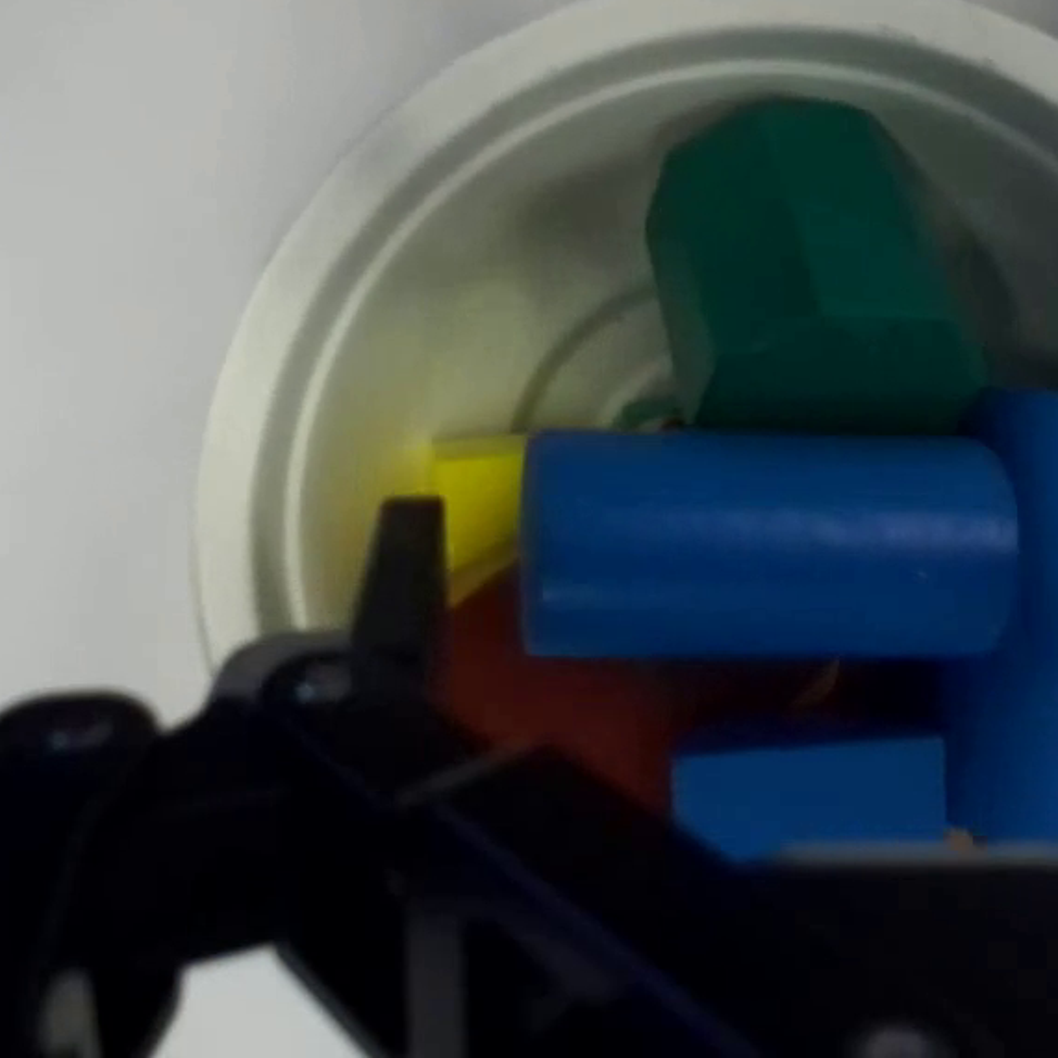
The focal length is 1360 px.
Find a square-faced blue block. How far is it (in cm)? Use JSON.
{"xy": [786, 786], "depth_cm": 19.5}
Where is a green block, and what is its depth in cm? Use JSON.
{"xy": [818, 332], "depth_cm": 18.2}
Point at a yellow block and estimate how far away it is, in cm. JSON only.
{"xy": [473, 462], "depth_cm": 21.6}
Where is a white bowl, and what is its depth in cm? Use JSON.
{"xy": [447, 314], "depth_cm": 20.5}
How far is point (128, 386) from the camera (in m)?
0.246
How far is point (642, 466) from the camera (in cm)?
18.6
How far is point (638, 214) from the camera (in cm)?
21.7
